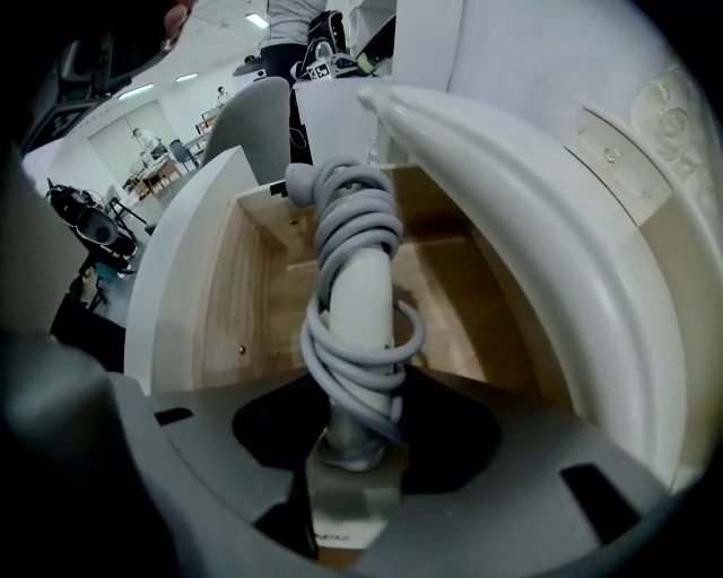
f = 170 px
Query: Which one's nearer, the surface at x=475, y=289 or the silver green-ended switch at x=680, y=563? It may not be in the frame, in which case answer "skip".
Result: skip
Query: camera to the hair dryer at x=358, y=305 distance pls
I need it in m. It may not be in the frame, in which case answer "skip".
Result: 0.079 m.
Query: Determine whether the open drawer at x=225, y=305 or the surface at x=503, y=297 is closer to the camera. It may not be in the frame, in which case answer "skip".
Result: The open drawer at x=225, y=305.
